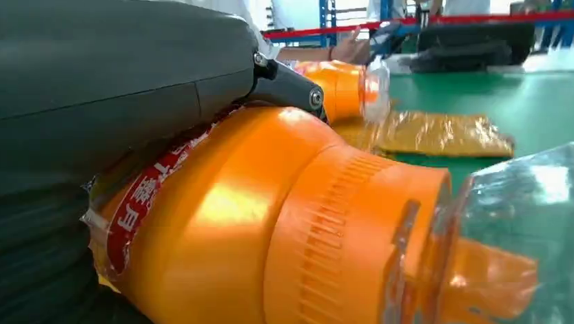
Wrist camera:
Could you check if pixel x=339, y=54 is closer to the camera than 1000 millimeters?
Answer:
yep
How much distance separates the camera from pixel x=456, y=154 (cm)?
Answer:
26.0 centimeters
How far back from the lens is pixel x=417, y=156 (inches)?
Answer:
10.5 inches
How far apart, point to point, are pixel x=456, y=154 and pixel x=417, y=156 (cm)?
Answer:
3.3 centimeters
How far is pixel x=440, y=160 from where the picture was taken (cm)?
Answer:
25.7 centimeters
